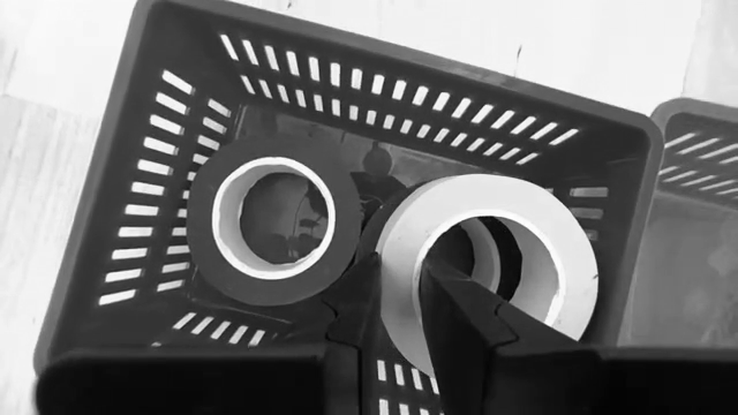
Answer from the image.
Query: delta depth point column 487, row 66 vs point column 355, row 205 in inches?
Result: 1.2 inches
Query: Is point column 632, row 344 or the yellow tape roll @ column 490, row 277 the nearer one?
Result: The yellow tape roll @ column 490, row 277
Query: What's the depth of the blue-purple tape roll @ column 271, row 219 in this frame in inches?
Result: 6.1 inches
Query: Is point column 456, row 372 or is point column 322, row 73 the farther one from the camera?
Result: Point column 322, row 73
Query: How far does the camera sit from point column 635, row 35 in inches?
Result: 6.5 inches
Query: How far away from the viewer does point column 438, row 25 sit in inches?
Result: 6.4 inches
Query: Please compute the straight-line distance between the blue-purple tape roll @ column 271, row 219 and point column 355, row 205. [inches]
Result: 1.7 inches
